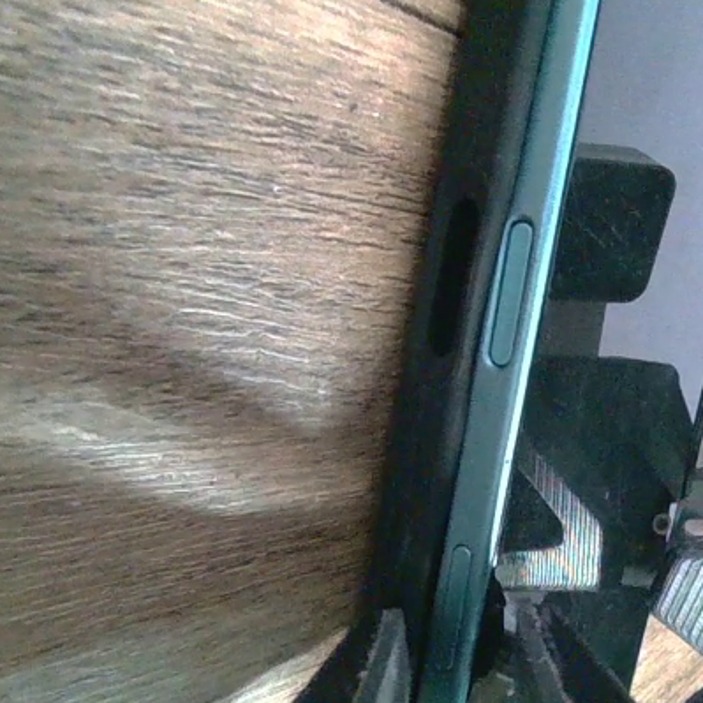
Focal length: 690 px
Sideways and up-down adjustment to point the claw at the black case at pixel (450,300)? 0.1cm to the left / 4.6cm up
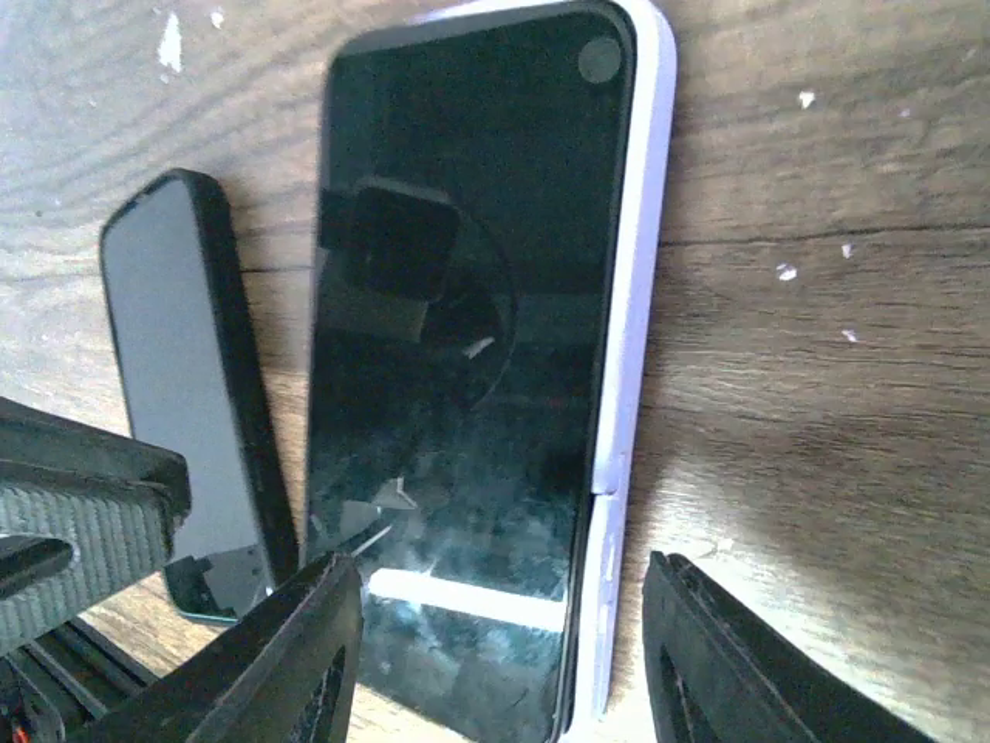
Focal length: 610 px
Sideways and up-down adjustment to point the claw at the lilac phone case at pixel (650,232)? 2.5cm to the right / 4.9cm up
